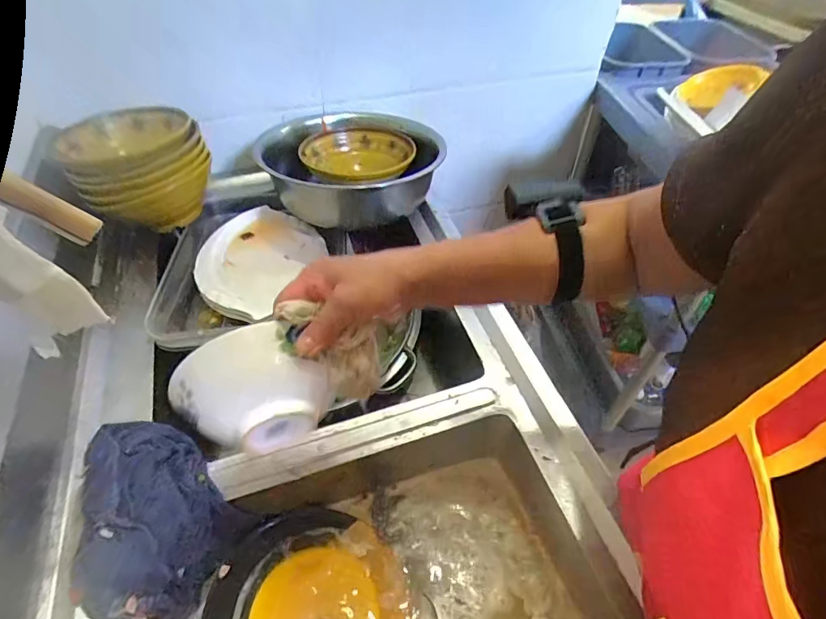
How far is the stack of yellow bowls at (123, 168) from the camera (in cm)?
74.7
